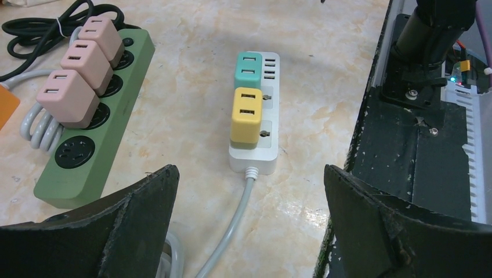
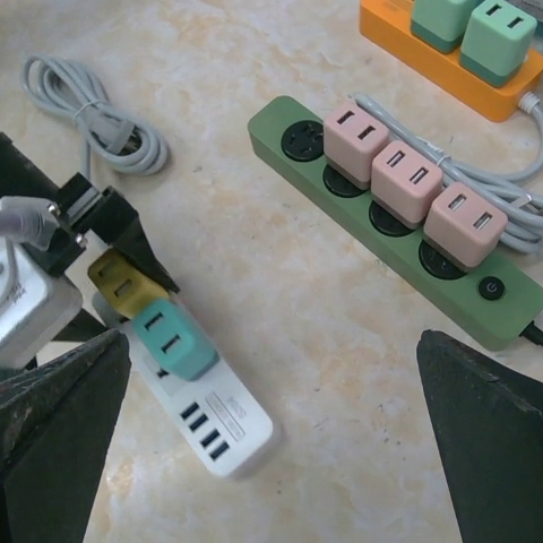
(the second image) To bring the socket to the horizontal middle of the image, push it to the left.
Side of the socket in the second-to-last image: left.
